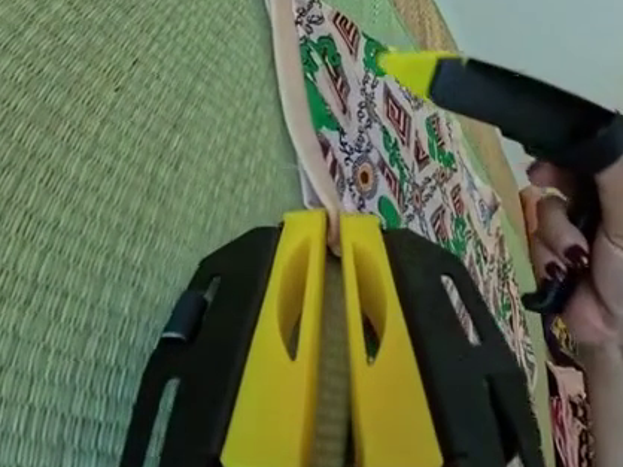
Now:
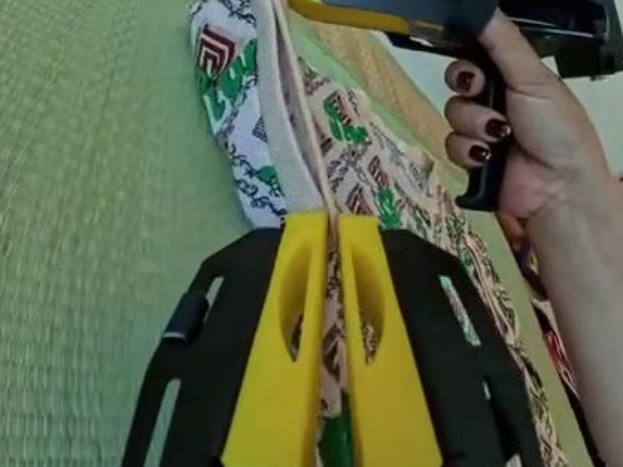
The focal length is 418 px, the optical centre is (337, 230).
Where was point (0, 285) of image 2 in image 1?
[163, 199]
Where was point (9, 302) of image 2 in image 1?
[169, 217]
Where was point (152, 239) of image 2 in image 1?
[290, 200]
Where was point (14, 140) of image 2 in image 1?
[195, 69]
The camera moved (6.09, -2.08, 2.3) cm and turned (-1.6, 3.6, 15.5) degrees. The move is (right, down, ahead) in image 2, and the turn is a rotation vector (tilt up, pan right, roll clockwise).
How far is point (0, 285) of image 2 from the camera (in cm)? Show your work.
In image 1: (163, 199)
Lens distortion: too large to triangulate
Estimated depth ~ 15.2 cm
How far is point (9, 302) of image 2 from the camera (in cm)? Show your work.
In image 1: (169, 217)
Lens distortion: too large to triangulate
Estimated depth ~ 15.3 cm
